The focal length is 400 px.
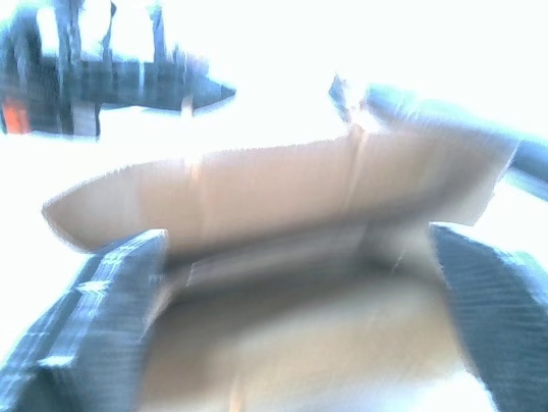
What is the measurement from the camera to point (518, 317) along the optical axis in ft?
0.227

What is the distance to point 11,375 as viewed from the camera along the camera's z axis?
0.180ft

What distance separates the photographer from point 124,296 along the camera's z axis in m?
0.074

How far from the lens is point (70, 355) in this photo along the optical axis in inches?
2.23

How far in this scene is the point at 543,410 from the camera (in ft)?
0.213

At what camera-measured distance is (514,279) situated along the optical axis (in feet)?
0.231

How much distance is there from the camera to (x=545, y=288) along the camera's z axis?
0.066 metres

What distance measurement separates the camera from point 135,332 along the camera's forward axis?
79 mm

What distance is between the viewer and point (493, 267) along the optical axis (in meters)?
0.076

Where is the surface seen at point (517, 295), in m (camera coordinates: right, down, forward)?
(0.041, 0.015, 0.069)

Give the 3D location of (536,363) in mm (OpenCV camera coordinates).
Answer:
(42, 25, 66)
